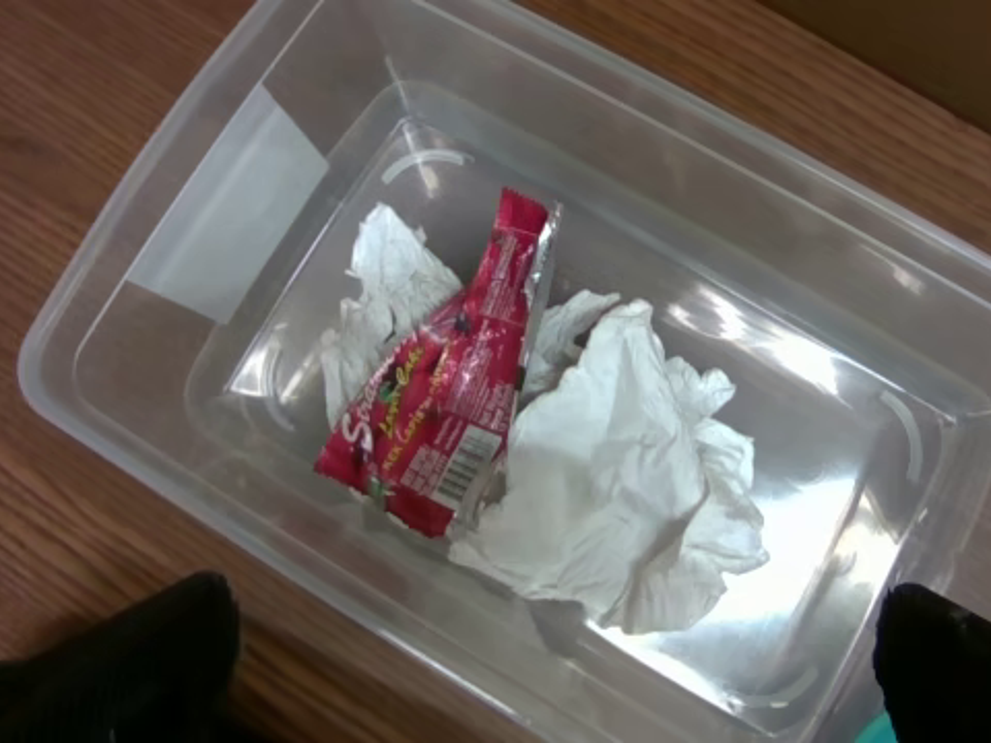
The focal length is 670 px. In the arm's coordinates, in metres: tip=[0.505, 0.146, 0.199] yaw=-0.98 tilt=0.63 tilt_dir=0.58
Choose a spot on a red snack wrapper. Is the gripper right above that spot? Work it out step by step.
Red snack wrapper: at (418, 442)
Spot straight below the gripper: (550, 532)
Gap right in the picture ≈ -0.052 m
Gap up in the picture ≈ 0.034 m
Picture right, in the arm's axes = (cos(yaw), sin(yaw)) = (cos(-0.98), sin(-0.98)) = (0.557, -0.830)
Picture up, in the arm's axes = (-sin(yaw), cos(yaw)) = (0.830, 0.557)
Move = gap right × picture right + gap up × picture up = -0.052 × (0.557, -0.830) + 0.034 × (0.830, 0.557) = (-0.001, 0.062) m
Goal = tip + move = (0.505, 0.146) + (-0.001, 0.062) = (0.504, 0.208) m
Distance to move = √((-0.001)² + 0.062²) = 0.062 m
Lined up (within 0.02 m)? 0.062 ≥ 0.02, so no
